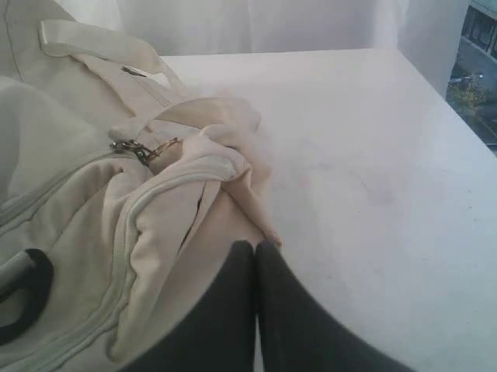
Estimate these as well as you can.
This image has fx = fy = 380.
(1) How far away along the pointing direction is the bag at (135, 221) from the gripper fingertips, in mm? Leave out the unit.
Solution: 89
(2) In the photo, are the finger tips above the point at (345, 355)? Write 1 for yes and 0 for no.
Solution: 1
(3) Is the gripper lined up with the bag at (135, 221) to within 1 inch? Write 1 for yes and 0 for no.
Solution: 0
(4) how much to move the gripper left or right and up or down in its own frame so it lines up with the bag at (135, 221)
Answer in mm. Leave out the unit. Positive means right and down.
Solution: (-63, 28)
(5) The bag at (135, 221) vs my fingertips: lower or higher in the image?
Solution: higher
